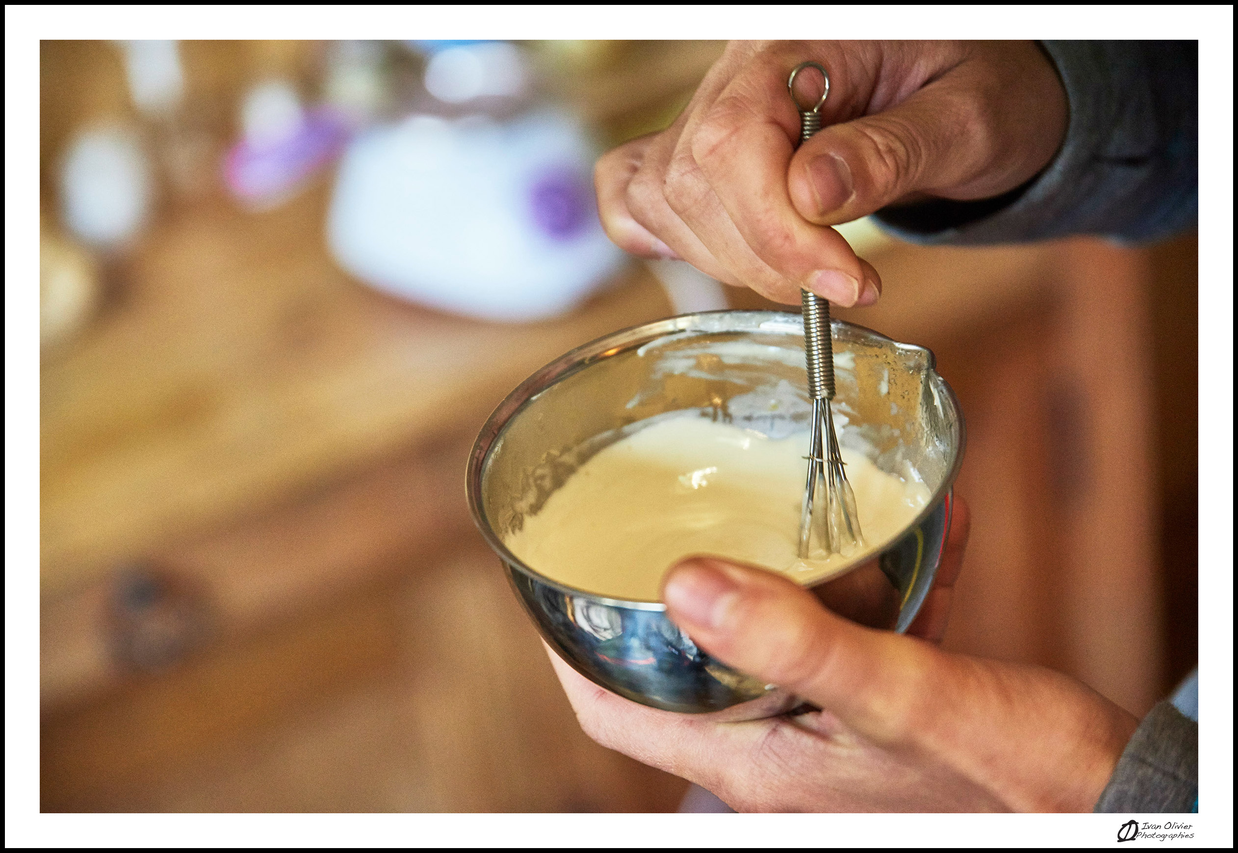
[INFO] the metal whisk at (823, 393) range from camera: 0.468 m
[INFO] measured distance the metal whisk at (823, 393) to the stainless steel bowl at (728, 393): 0.049 m
[INFO] depth to the stainless steel bowl: 0.511 m
